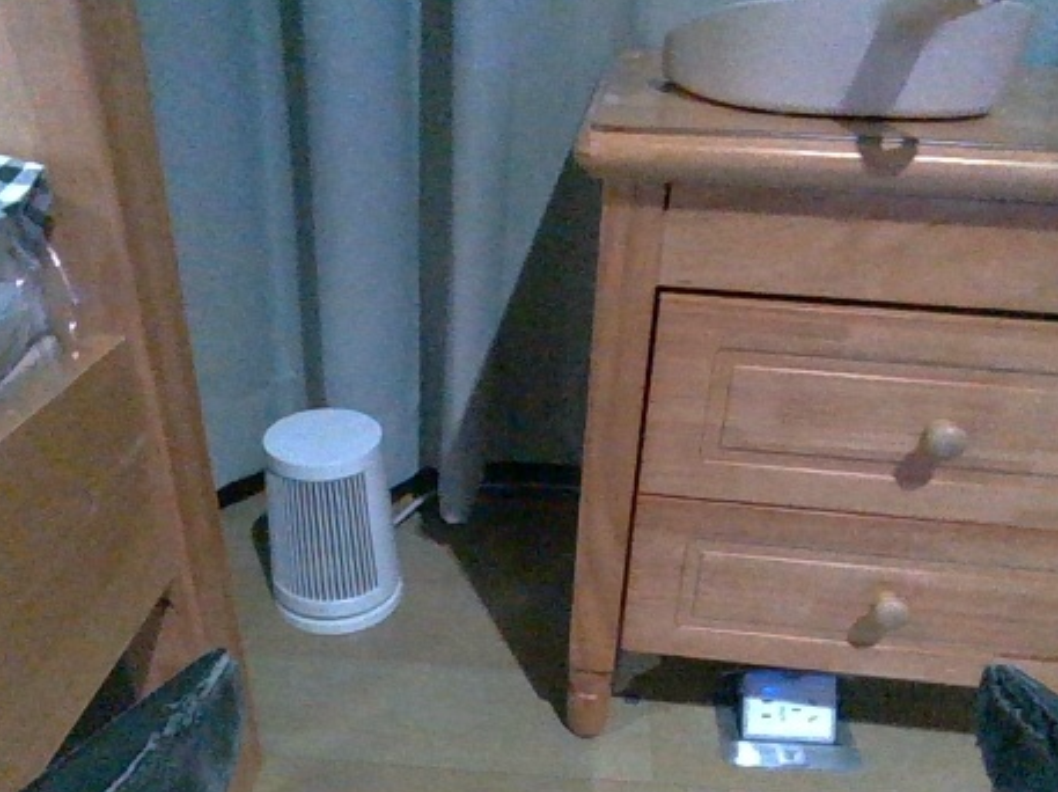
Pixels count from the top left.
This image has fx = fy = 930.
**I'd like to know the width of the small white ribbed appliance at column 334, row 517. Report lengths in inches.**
4.6 inches

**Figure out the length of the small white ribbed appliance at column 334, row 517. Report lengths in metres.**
0.222 metres

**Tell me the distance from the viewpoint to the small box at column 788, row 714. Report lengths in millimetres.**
787 millimetres

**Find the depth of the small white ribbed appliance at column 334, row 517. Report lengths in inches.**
33.9 inches

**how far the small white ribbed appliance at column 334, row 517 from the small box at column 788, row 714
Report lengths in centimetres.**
44.1 centimetres

